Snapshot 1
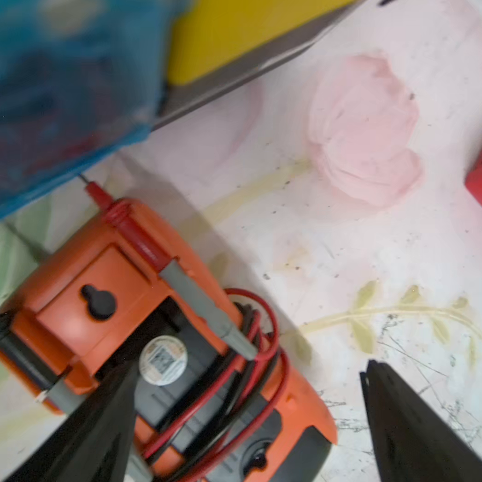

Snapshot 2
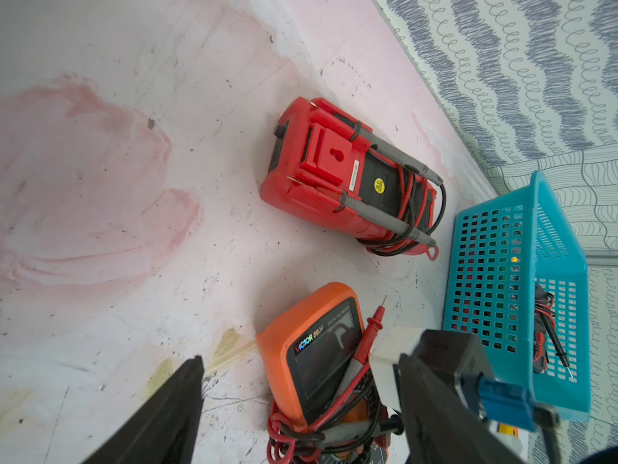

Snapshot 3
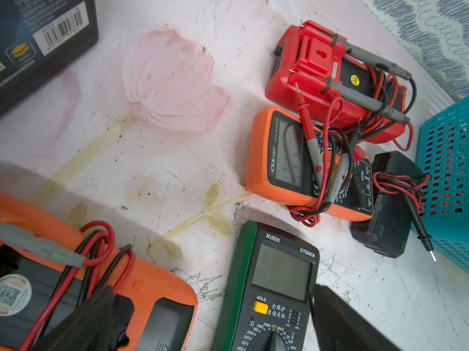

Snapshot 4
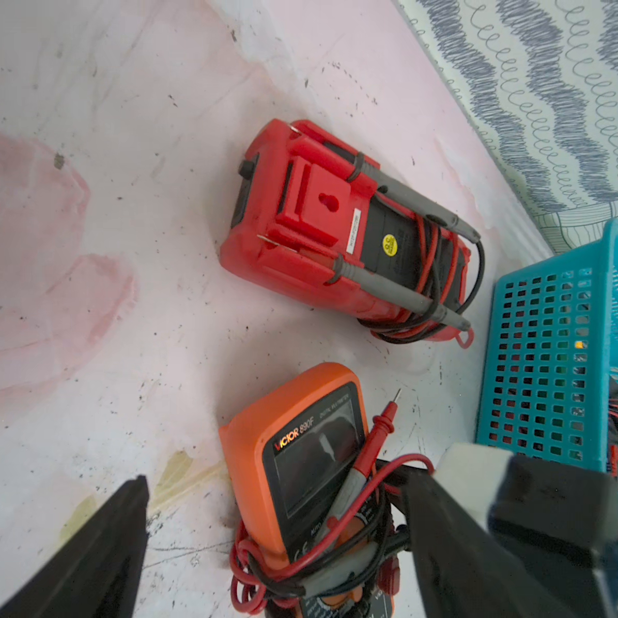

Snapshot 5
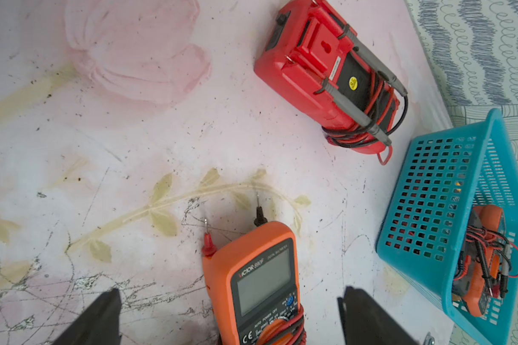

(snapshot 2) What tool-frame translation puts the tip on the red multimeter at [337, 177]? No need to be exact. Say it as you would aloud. Right three centimetres, then up three centimetres, then forward thirteen centimetres
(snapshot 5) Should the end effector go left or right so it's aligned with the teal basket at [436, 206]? Right
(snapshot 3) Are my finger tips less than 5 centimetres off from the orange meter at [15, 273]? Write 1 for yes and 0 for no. 0
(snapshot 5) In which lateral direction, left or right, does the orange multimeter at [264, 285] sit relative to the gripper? Right
